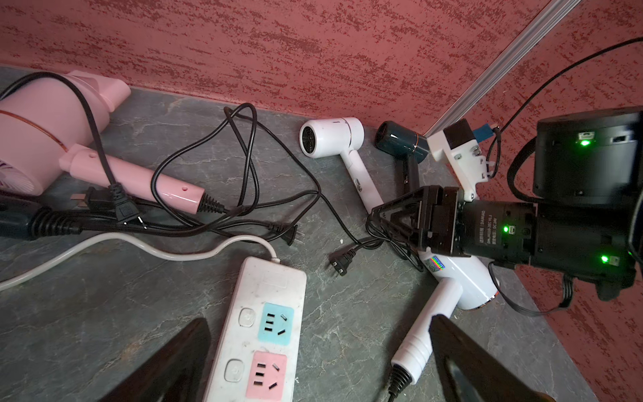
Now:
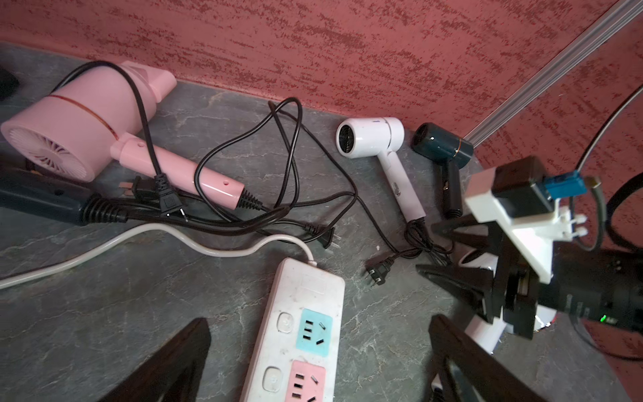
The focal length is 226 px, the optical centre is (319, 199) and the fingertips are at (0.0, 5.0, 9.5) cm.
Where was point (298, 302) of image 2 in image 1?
[260, 297]
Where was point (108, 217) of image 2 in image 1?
[59, 230]
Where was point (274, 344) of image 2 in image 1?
[236, 338]
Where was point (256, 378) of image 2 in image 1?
[218, 370]
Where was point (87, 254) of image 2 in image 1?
[39, 268]
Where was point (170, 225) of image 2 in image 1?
[129, 234]
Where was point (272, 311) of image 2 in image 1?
[234, 307]
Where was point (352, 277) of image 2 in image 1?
[316, 270]
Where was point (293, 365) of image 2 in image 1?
[254, 356]
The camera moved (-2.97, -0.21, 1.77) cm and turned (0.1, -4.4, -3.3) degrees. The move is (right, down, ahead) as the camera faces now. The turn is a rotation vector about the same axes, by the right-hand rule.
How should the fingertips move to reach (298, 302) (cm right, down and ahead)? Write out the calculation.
In image 1: (260, 297)
Lens distortion: small
Without the rotation = (260, 297) rotated by (-0.1, 4.4, 3.3) degrees = (273, 293)
Shift in x = 273 - 298 = -25 px
Pixels from centre = 273 - 319 = -46 px
Depth = (focal length * move right - pixels from centre * move ahead) / shift = (226 * (-2.97) - (-46) * 1.77) / (-25) = (-671.22 - (-81.42)) / (-25) = -589.8 / (-25) = 23.6 cm
Right of the camera ~ -2.1 cm
Down from the camera ~ 10.0 cm
Offset = (right, down, depth) - fingertips = (-2.1, 10.0, 23.6) - (0.0, 5.0, 9.5) = (-2.1, 5.0, 14.1) cm
Between the fingers? no
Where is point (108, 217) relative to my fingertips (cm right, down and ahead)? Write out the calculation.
In image 1: (59, 230)
Lens distortion: small
Without the rotation = (59, 230) rotated by (-0.1, 4.4, 3.3) degrees = (95, 215)
Shift in x = 95 - 108 = -13 px
Pixels from centre = 95 - 319 = -224 px
Depth = (focal length * move right - pixels from centre * move ahead) / shift = (226 * (-2.97) - (-224) * 1.77) / (-13) = (-671.22 - (-396.48)) / (-13) = -274.74 / (-13) = 21.1 cm
Right of the camera = (x - centre x) * depth / focal length = (108 - 319) * 21.1 / 226 = -19.7 cm
Down from the camera = (y - centre y) * depth / focal length = (217 - 199) * 21.1 / 226 = 1.7 cm
Offset = (right, down, depth) - fingertips = (-19.7, 1.7, 21.1) - (0.0, 5.0, 9.5) = (-19.7, -3.3, 11.6) cm
Between the fingers? no
